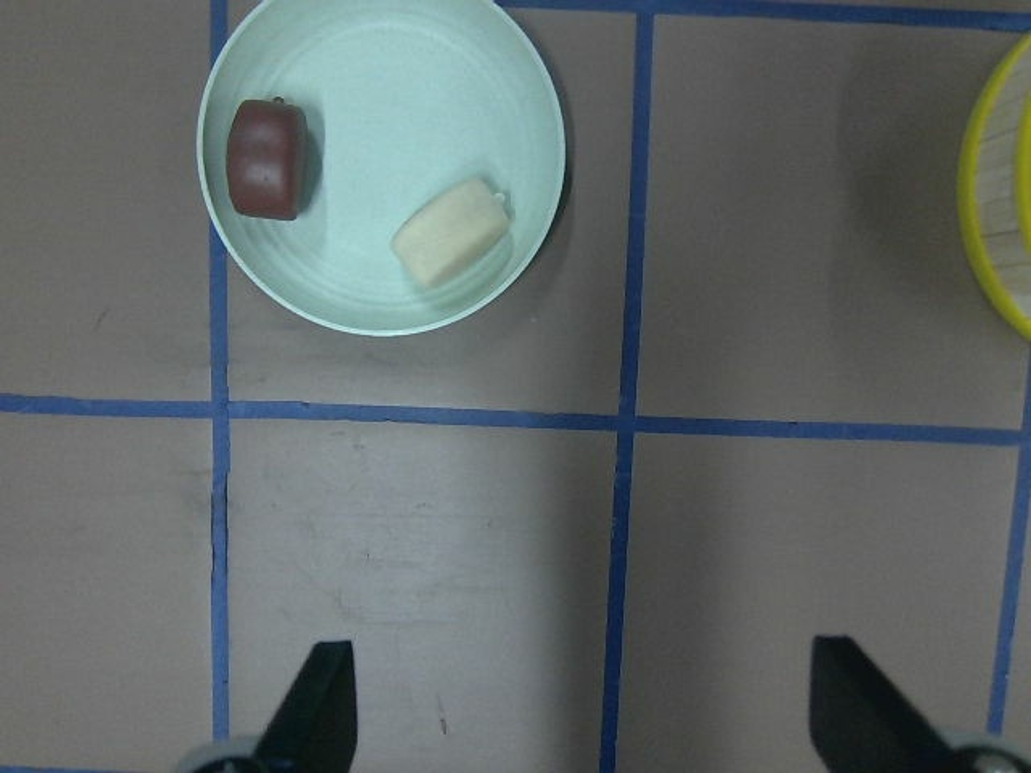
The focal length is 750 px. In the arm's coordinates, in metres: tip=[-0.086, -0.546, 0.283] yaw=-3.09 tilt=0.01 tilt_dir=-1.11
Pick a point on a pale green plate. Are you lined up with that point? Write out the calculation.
Pale green plate: at (424, 95)
Spot straight below the gripper: (543, 441)
Gap right in the image ≈ -0.067 m
Gap up in the image ≈ 0.200 m
Image right, in the arm's axes = (cos(yaw), sin(yaw)) = (cos(-3.09), sin(-3.09)) = (-0.999, -0.052)
Image up, in the arm's axes = (-sin(yaw), cos(yaw)) = (0.052, -0.999)
Move = gap right * image right + gap up * image up = -0.067 * (-0.999, -0.052) + 0.200 * (0.052, -0.999) = (0.077, -0.196) m
New position = tip + move = (-0.086, -0.546) + (0.077, -0.196) = (-0.009, -0.742) m
Distance to move = sqrt(0.077^2 + (-0.196)^2) = 0.211 m
Lined up (within 0.02 m)? 0.211 >= 0.02, so no
